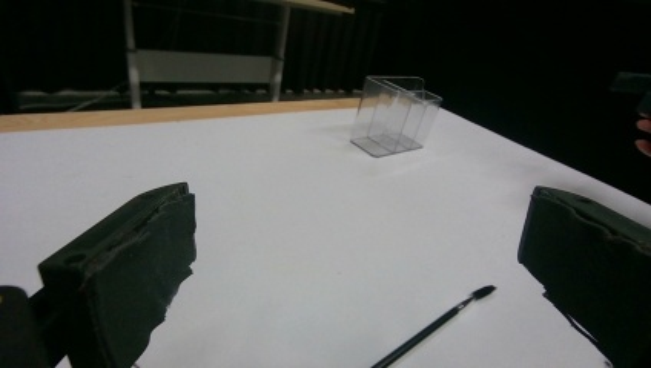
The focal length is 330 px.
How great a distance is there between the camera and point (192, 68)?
67.14 inches

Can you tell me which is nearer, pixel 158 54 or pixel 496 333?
pixel 496 333

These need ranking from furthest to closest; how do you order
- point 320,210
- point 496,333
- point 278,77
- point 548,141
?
point 278,77 > point 548,141 > point 320,210 > point 496,333

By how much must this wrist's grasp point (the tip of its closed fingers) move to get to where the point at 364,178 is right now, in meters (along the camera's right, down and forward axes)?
(0.040, -0.015, 0.316)

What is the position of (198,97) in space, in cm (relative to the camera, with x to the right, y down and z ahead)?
(-82.8, -57.0, 217.1)

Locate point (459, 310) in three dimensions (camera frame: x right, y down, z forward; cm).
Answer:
(10.9, 10.3, 27.0)

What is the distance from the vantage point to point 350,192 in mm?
395

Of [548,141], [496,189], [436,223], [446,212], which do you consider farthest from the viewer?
[548,141]

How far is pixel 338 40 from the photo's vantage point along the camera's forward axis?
2.576 m

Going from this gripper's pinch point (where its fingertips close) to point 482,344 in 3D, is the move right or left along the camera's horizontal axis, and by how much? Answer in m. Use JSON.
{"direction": "right", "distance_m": 0.109}

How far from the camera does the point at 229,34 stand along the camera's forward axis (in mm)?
1989

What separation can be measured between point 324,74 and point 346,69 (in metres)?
0.205

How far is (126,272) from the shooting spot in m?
0.062

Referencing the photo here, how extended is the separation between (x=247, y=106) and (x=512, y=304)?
502mm

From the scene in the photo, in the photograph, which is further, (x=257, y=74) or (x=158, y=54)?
(x=257, y=74)

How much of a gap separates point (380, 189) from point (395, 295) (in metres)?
0.166

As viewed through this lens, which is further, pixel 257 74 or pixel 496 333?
pixel 257 74

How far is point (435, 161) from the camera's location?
1.718 ft

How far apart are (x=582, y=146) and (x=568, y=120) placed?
79 mm

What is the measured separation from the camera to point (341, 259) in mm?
295

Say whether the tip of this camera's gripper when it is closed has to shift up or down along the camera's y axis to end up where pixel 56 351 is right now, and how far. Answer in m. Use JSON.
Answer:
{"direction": "down", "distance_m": 0.021}

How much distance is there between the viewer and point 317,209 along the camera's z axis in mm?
351

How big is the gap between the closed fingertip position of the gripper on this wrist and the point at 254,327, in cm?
15.2

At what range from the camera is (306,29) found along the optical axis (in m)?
2.393

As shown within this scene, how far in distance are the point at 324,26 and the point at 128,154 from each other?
7.813 feet

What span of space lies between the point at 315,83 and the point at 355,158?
2368 millimetres

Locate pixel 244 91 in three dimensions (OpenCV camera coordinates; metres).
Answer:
(-0.580, -0.671, 2.393)
